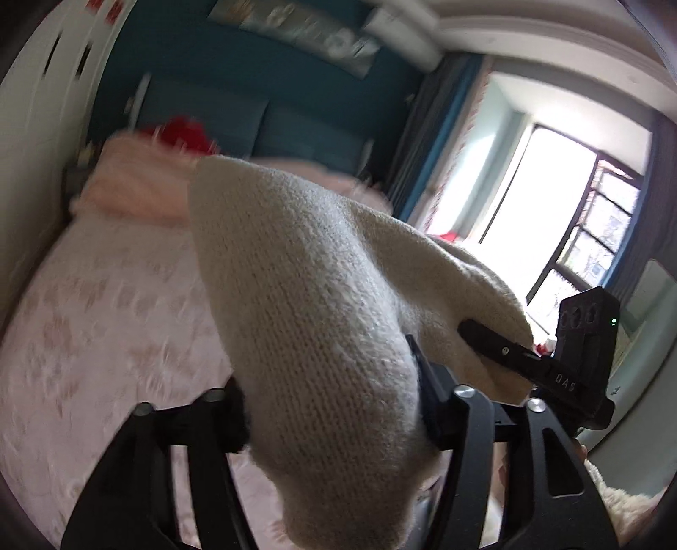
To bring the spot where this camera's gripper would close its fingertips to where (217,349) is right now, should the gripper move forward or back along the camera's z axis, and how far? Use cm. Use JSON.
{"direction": "forward", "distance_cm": 36.0}

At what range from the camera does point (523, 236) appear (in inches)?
82.26

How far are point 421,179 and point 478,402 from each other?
2.24m

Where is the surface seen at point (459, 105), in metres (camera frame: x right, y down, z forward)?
(1.022, -1.426, 1.667)

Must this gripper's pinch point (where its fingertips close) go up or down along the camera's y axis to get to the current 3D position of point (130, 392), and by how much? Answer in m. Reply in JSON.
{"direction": "down", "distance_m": 0.166}

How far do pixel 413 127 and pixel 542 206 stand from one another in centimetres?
147.5

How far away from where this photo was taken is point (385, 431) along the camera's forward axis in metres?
0.07

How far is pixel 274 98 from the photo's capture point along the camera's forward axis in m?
1.54

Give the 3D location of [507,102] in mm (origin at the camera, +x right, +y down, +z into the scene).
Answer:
(1726, -1764, 1780)

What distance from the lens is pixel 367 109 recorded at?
1.93m

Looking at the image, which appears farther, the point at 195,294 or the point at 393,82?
the point at 393,82

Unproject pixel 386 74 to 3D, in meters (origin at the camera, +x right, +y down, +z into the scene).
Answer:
(0.439, -1.790, 1.777)

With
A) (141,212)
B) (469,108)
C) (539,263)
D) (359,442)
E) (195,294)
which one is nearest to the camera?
(359,442)

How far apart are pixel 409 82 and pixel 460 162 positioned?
0.92m

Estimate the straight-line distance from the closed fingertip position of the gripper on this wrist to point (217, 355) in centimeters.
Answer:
44.5

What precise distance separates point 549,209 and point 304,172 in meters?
2.26

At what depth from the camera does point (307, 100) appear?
1.66 meters

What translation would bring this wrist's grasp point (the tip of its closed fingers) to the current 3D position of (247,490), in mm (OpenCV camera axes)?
(-133, 283, 138)

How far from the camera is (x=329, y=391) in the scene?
7.2 cm

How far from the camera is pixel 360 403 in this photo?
71 millimetres

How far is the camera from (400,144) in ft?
7.28

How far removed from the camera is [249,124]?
1.52 m

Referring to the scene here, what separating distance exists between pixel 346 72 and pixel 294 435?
2.31m

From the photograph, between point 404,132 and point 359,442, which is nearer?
point 359,442

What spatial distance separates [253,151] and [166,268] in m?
1.31

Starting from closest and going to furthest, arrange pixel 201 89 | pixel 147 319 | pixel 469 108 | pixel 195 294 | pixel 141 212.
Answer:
pixel 147 319 < pixel 195 294 < pixel 141 212 < pixel 201 89 < pixel 469 108

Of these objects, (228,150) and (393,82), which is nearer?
(228,150)
